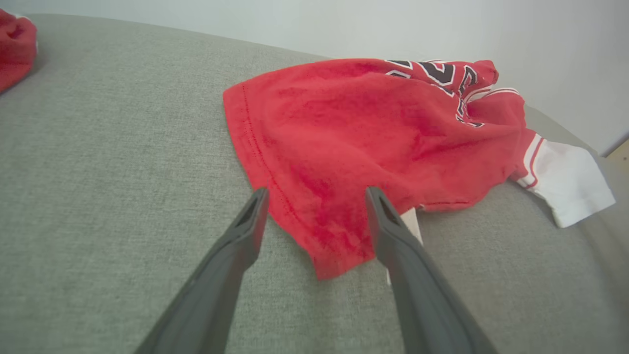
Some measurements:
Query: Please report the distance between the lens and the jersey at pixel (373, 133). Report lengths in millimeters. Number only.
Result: 191
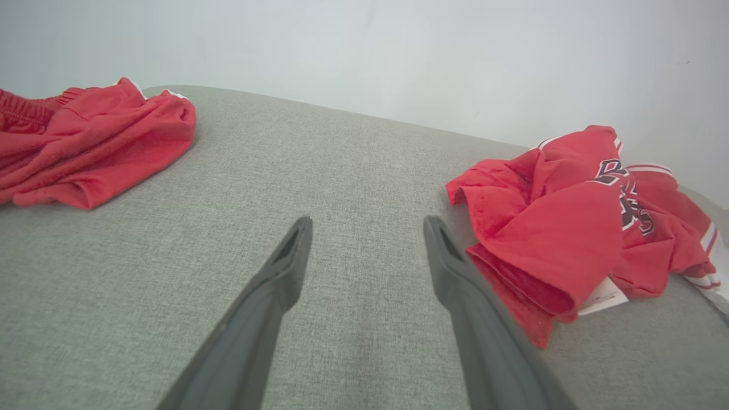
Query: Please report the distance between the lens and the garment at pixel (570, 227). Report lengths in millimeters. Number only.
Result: 191
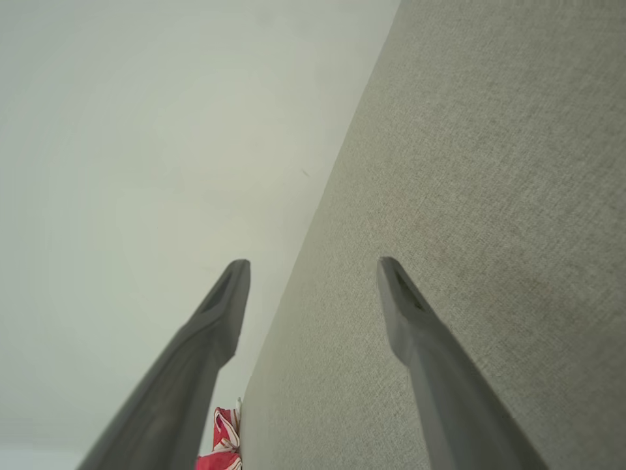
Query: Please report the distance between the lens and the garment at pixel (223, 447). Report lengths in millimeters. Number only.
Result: 572
